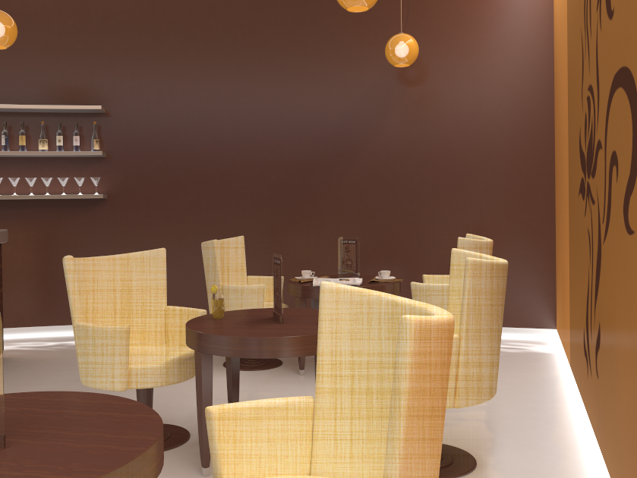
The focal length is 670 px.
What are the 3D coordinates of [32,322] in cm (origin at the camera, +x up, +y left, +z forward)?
(-84, 286, 667)

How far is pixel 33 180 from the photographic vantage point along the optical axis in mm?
6466

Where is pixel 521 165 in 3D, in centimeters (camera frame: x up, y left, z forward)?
(69, -188, 629)

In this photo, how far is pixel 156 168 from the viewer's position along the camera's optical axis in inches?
267

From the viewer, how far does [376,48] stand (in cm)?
655

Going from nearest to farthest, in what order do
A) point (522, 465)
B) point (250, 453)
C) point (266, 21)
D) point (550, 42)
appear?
1. point (250, 453)
2. point (522, 465)
3. point (550, 42)
4. point (266, 21)

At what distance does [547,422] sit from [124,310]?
8.23 ft

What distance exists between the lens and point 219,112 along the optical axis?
6.77m

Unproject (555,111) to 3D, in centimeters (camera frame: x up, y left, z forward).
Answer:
(114, -213, 608)

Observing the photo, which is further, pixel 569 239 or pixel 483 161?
pixel 483 161

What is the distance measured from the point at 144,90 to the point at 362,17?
90.8 inches

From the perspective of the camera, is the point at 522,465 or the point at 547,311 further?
the point at 547,311

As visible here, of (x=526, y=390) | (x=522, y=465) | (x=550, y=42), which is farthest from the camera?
(x=550, y=42)

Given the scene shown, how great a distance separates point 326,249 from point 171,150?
1.87 metres

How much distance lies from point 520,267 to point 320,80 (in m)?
2.64

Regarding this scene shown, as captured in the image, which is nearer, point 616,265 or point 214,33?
point 616,265

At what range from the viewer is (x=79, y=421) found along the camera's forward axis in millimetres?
1793

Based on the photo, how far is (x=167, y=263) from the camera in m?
6.84

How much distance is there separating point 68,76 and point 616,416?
589 centimetres

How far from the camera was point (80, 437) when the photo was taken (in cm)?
167

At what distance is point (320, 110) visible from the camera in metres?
6.68

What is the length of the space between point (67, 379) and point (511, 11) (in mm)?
4988

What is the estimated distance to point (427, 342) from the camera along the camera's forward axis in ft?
4.58
